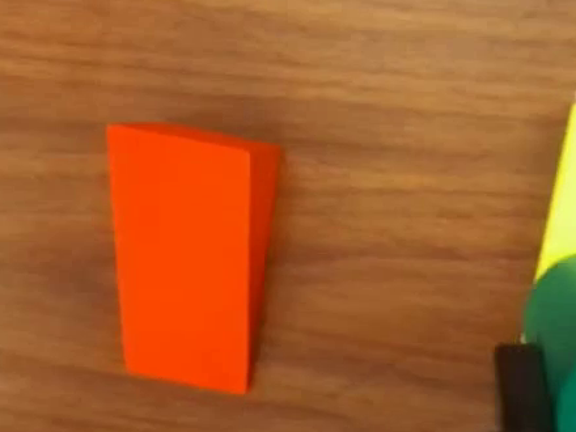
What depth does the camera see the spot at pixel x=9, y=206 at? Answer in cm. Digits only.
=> 25.1
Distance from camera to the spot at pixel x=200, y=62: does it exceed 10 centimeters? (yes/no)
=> yes
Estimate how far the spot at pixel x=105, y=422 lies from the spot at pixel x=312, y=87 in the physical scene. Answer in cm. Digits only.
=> 10.0
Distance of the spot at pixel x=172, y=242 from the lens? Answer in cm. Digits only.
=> 22.1
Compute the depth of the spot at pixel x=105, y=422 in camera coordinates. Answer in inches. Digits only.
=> 9.9
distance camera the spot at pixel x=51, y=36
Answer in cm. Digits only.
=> 24.2
